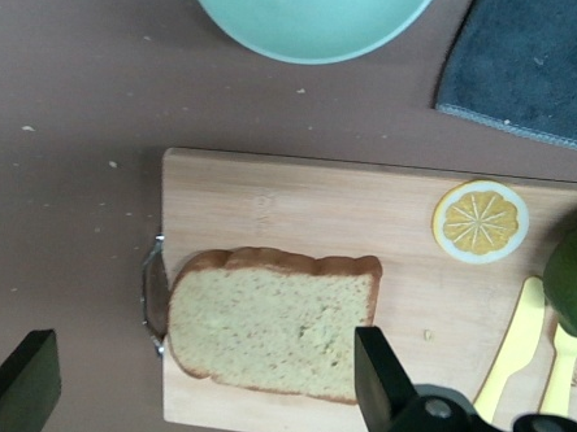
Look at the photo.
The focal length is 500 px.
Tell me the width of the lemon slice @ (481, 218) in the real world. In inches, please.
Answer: 2.3 in
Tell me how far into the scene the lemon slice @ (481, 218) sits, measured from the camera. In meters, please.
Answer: 0.319 m
